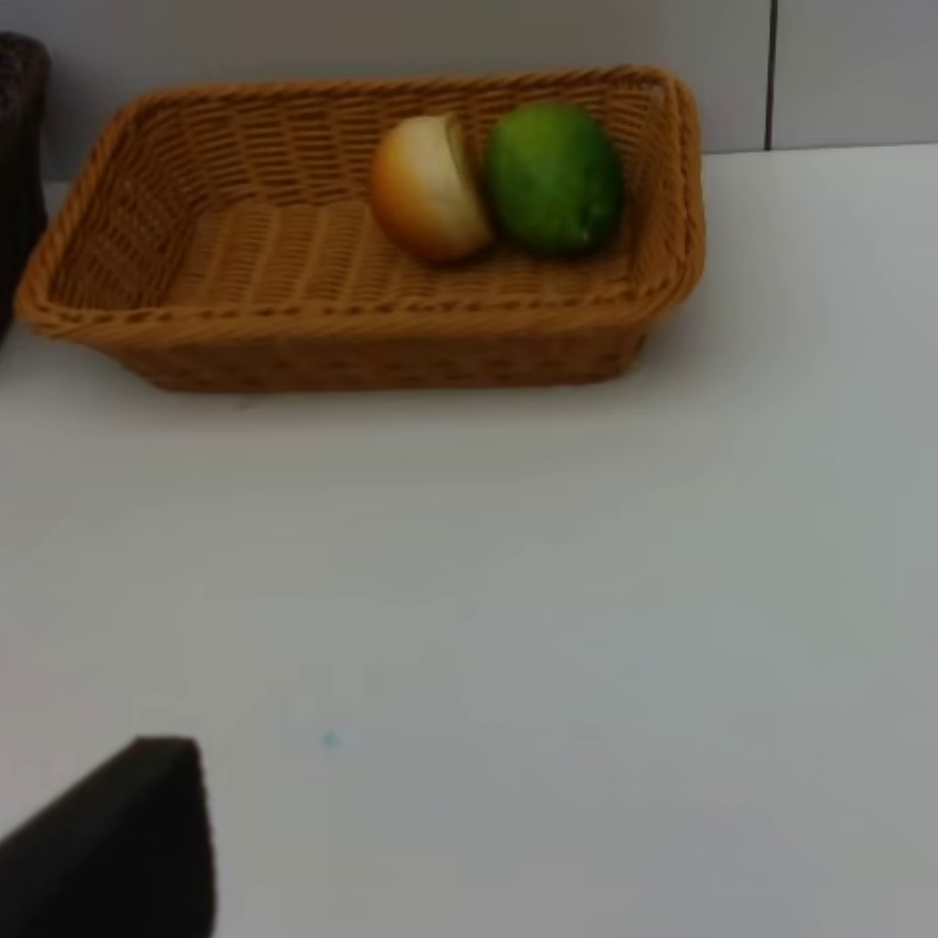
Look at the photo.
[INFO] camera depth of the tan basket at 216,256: 58.3 centimetres
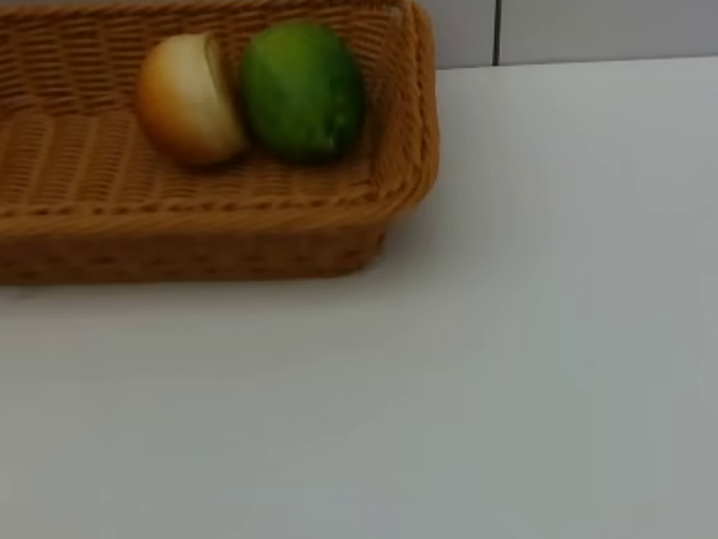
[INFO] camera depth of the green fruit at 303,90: 52.1 centimetres
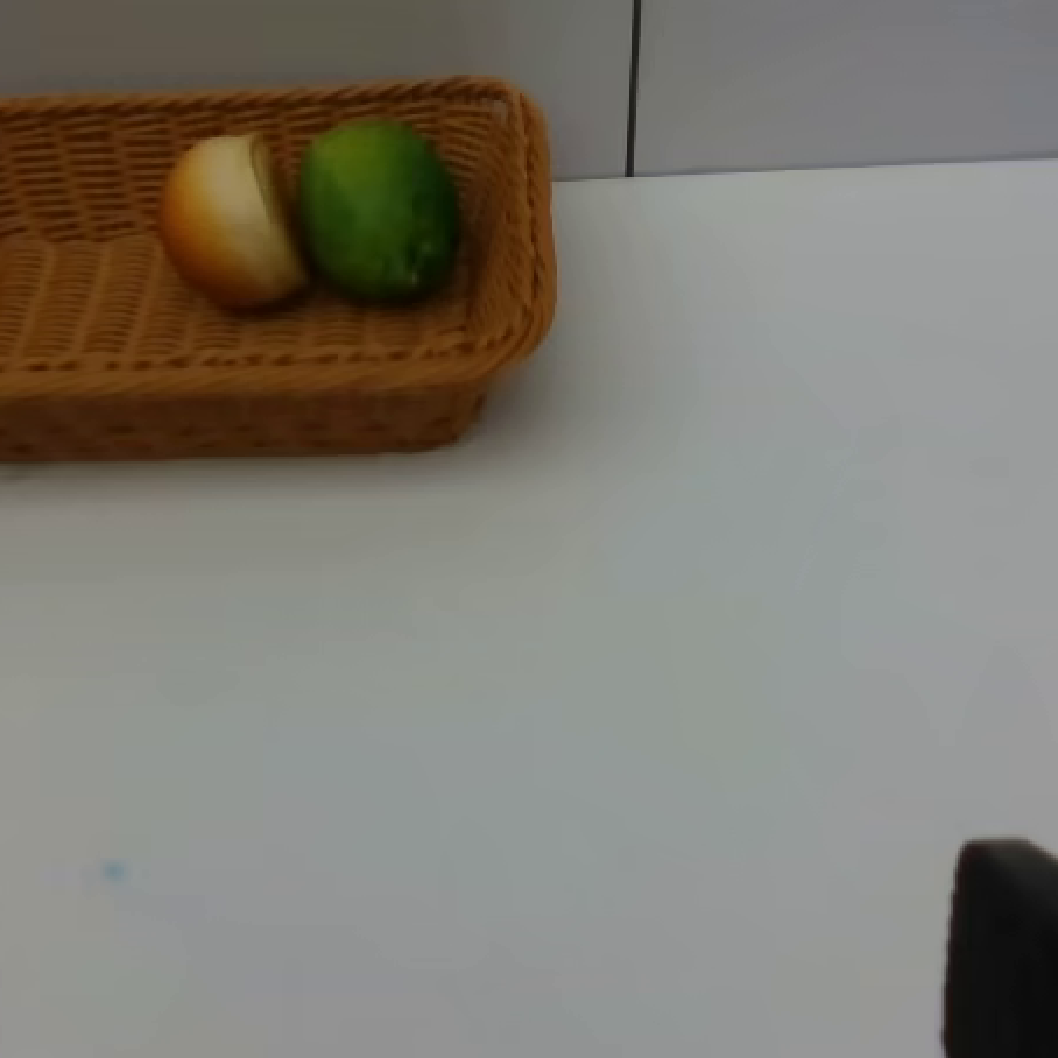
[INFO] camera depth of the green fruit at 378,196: 52.2 centimetres
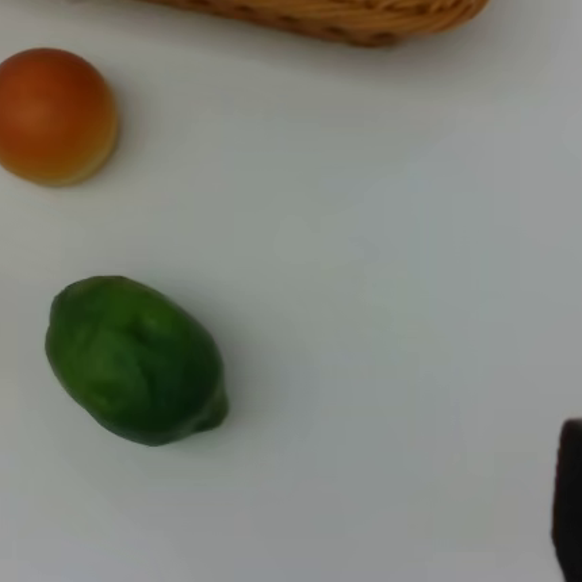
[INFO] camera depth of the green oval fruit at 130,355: 32.1 centimetres
